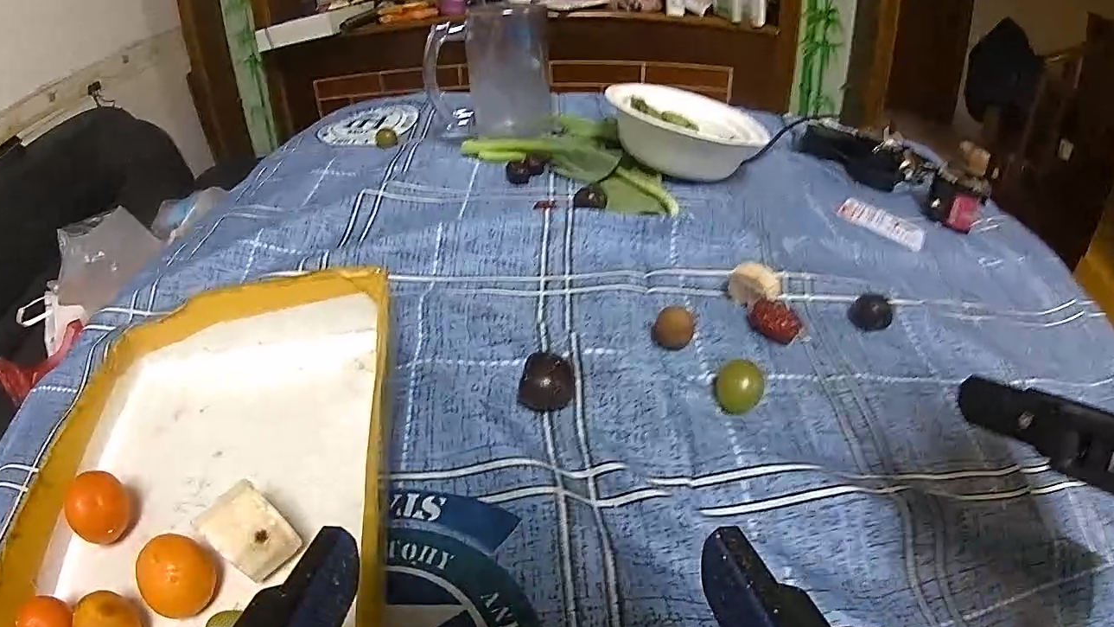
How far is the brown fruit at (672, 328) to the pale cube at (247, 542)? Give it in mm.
217 mm
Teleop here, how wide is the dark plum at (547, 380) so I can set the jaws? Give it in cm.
2.5 cm
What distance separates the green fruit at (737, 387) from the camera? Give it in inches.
9.2 in
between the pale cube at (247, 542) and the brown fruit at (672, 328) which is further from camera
The brown fruit
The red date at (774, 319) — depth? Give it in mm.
268 mm
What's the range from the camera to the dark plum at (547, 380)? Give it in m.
0.235 m
